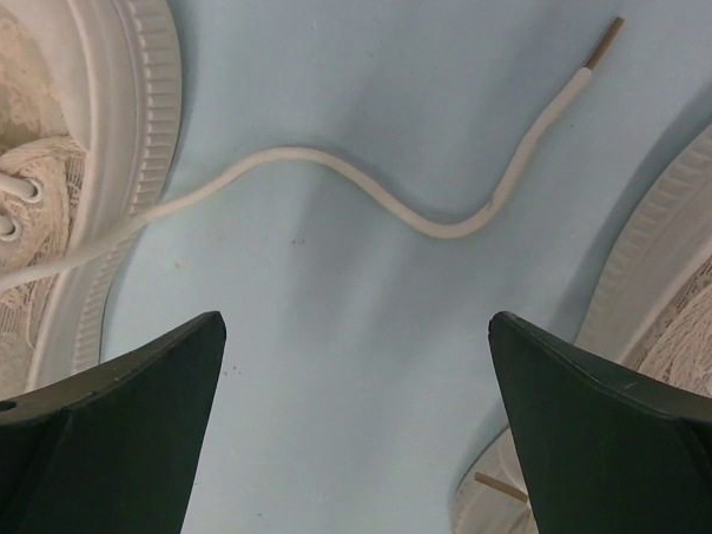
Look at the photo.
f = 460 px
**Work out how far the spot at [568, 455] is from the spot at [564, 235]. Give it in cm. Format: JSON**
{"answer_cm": 11.1}

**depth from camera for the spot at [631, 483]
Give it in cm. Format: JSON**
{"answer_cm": 7.3}

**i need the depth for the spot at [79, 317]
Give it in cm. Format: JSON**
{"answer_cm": 20.0}

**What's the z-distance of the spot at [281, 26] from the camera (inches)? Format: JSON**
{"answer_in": 7.0}

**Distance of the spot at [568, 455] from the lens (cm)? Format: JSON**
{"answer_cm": 9.5}

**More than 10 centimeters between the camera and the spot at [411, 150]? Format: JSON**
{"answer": true}

